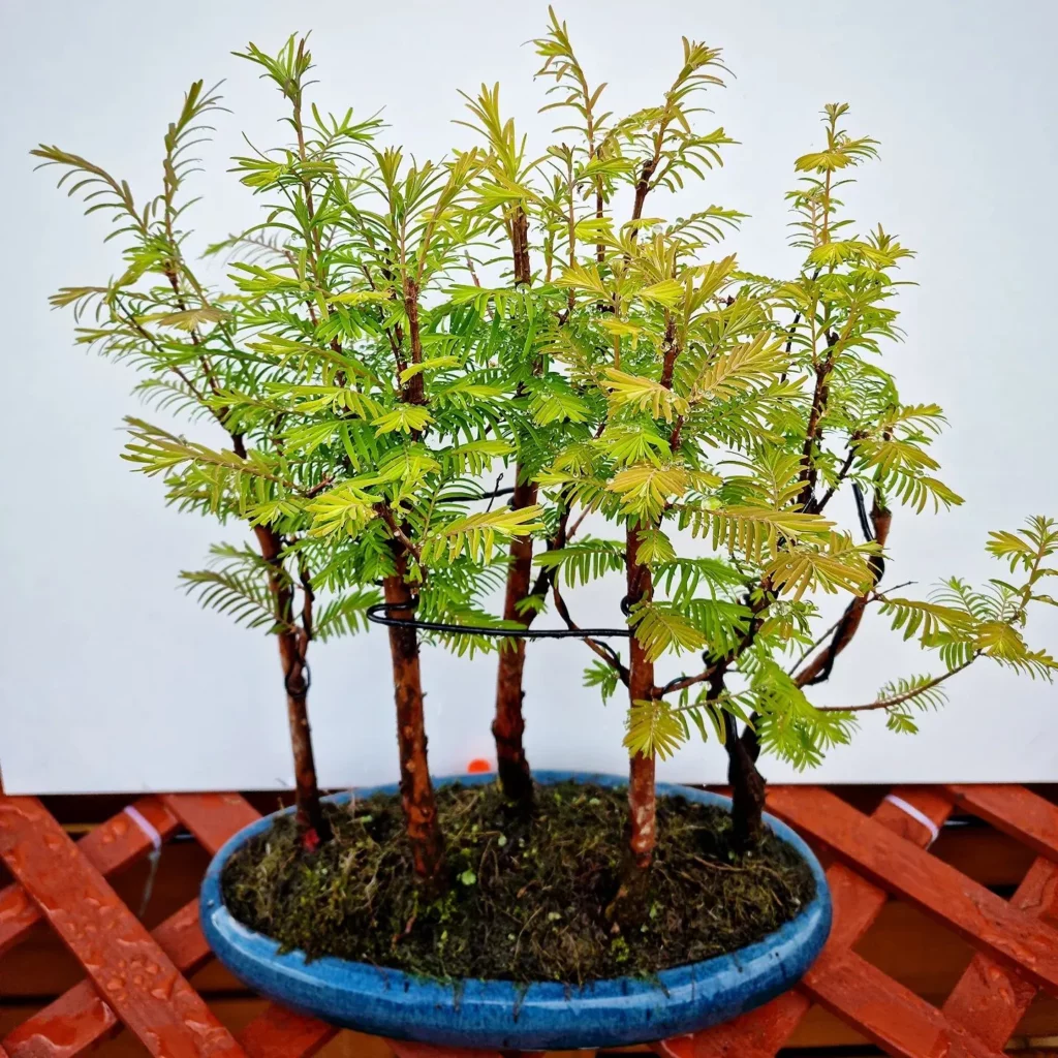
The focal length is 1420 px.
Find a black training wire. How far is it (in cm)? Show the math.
Pixel: (479, 628)
Edge pixels: (367, 616), (629, 636)
Apparent size = √((629 - 367)² + (636 - 616)²) = 263 px
Actual size ≈ 12.0 cm
Depth = focal length × actual size / apparent size = 1420 × 12.0 / 263 = 64.8 cm
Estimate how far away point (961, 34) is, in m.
0.883
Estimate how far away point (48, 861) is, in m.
0.893
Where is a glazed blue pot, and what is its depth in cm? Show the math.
Pixel: (509, 1000)
Edge pixels: (234, 970), (818, 954)
Apparent size = √((818 - 234)² + (970 - 954)²) = 584 px
Actual size ≈ 28.9 cm
Depth = focal length × actual size / apparent size = 1420 × 28.9 / 584 = 70.3 cm
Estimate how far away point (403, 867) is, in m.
0.771
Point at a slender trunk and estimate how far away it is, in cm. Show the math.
Pixel: (514, 600)
Edge pixels: (514, 799), (522, 211)
Apparent size = √((522 - 514)² + (799 - 211)²) = 588 px
Actual size ≈ 32.4 cm
Depth = focal length × actual size / apparent size = 1420 × 32.4 / 588 = 78.2 cm
